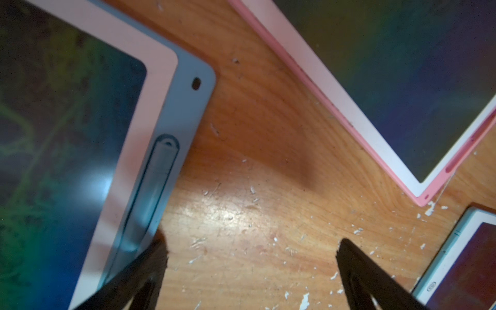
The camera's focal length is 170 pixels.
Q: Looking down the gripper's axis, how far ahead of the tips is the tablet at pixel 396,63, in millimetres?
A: 48 mm
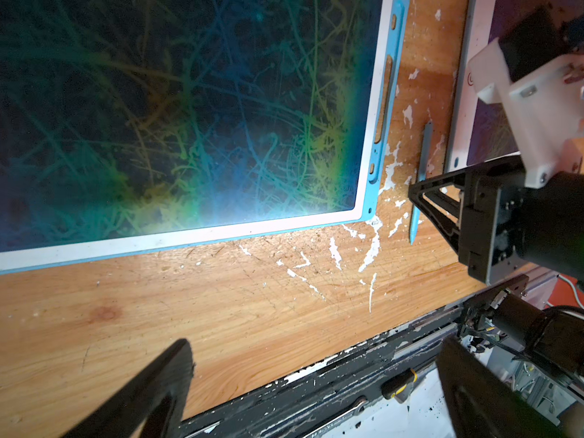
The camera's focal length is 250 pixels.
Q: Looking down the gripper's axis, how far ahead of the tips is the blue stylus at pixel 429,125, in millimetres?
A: 176 mm
